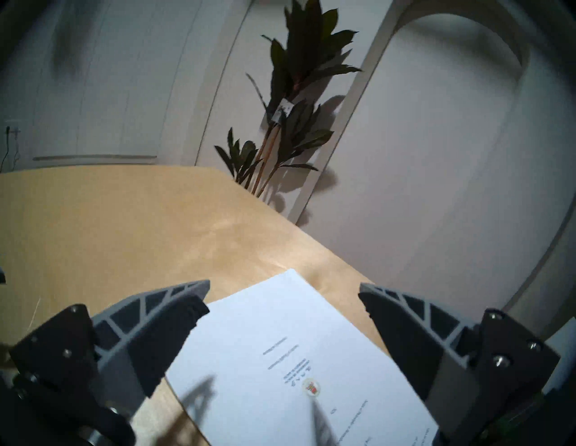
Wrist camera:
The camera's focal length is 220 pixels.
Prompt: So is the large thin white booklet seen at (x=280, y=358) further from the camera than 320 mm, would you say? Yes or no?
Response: no

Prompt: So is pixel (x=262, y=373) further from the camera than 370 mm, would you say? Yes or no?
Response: no

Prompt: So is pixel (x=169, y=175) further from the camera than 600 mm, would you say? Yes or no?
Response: no

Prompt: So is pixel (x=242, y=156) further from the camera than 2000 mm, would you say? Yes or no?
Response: no

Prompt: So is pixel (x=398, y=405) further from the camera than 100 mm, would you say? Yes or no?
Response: yes

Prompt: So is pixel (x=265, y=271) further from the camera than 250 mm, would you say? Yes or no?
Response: yes

